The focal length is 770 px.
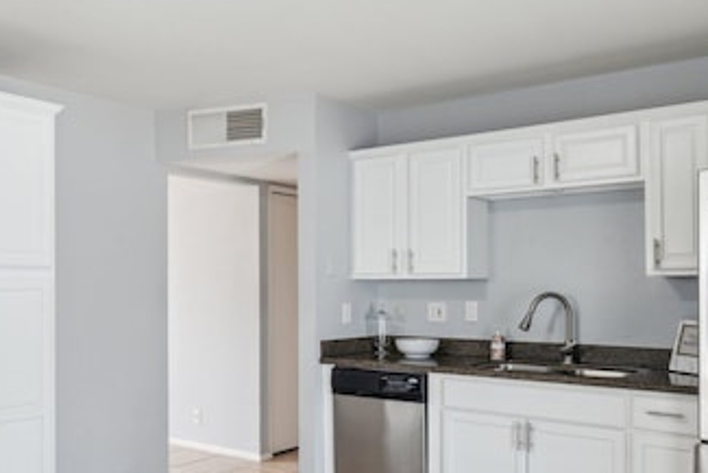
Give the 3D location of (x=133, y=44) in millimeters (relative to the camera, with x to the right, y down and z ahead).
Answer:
(-1041, -900, 3620)

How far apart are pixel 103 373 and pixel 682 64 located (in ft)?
11.9

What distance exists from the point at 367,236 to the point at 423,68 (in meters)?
1.11

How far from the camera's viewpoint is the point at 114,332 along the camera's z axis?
4615mm

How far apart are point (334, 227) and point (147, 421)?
1.72 m

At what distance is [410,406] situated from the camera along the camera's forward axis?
13.9 ft

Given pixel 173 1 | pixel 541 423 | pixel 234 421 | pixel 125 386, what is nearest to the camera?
pixel 173 1

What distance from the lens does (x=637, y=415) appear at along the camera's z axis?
3.58 meters

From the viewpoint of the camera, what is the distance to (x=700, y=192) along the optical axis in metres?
3.23

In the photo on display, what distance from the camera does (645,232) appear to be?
3933 millimetres

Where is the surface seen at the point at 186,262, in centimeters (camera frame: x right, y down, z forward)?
(-138, 22, 626)

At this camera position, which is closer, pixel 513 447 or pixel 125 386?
pixel 513 447

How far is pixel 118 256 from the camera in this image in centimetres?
467

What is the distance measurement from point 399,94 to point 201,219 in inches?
85.9

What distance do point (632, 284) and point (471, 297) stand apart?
3.08 feet

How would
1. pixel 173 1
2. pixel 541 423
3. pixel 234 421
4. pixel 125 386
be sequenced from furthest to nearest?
pixel 234 421 → pixel 125 386 → pixel 541 423 → pixel 173 1

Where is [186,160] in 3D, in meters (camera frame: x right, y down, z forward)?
(-1.08, -0.48, 4.89)

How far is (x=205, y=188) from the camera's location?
616cm

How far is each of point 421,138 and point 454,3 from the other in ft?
5.91

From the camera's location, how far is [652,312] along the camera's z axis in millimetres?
4179

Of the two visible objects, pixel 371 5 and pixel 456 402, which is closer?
pixel 371 5

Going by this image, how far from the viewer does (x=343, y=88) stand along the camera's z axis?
4541mm

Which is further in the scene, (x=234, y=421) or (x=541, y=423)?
(x=234, y=421)
